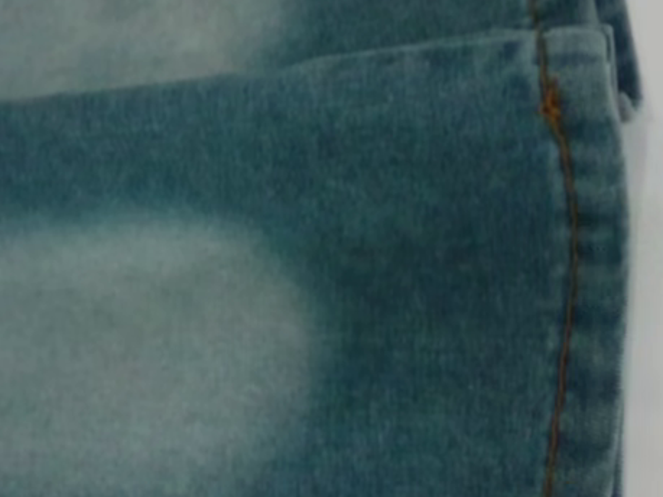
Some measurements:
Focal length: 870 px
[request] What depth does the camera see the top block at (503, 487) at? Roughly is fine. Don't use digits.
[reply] not in view
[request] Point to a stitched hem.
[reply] (577, 288)
